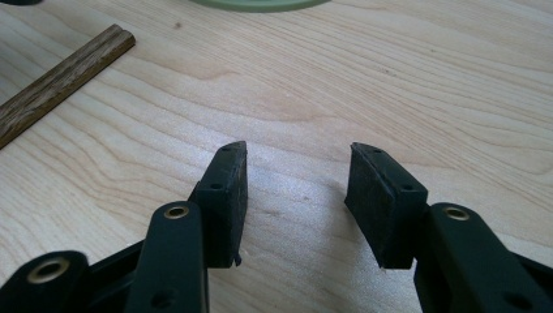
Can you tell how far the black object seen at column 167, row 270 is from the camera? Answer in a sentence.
The depth is 59 mm.

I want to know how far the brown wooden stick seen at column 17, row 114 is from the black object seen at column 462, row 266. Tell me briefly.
166 mm or so.

